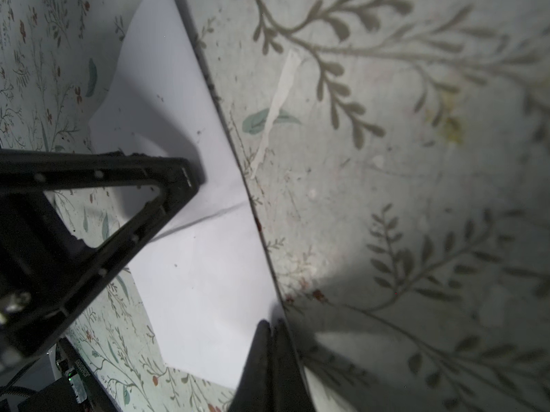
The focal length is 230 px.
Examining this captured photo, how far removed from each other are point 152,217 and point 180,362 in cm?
11.0

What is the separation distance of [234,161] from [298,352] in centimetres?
7.5

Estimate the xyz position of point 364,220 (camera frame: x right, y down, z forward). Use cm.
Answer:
(2.6, 0.4, 6.8)

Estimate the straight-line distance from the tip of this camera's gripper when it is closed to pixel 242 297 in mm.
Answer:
19

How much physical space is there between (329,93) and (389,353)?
0.07 meters

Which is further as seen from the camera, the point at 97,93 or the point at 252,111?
the point at 97,93

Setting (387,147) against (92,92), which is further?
(92,92)

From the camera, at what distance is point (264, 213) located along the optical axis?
0.09 m

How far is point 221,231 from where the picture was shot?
105 mm

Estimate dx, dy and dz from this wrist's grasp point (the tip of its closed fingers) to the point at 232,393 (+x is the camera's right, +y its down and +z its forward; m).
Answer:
(-0.020, 0.046, 0.031)

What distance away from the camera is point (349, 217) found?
71mm

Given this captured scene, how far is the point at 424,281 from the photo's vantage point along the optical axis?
0.205 ft

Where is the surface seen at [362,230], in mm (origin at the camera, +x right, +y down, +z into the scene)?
(26, 7, 69)

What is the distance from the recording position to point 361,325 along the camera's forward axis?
7.5 centimetres

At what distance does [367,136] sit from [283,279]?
0.06m

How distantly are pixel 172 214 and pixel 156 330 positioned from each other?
0.374ft

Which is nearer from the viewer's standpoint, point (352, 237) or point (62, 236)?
point (352, 237)

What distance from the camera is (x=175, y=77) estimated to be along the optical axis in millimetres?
101

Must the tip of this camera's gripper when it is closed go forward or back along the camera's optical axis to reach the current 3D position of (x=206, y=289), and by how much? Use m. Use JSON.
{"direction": "forward", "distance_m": 0.025}

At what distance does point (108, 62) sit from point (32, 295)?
4.84 inches

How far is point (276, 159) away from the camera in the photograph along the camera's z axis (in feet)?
0.27

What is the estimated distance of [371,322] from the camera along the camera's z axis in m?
0.07

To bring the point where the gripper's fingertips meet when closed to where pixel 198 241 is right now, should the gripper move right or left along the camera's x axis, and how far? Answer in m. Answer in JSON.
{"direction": "left", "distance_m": 0.036}

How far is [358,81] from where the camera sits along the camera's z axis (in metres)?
0.06

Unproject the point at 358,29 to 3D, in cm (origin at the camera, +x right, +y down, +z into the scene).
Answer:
(2.2, -4.3, 5.9)

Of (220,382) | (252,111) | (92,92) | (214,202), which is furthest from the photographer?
(92,92)

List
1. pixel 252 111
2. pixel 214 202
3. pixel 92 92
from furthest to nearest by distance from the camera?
pixel 92 92 > pixel 214 202 > pixel 252 111
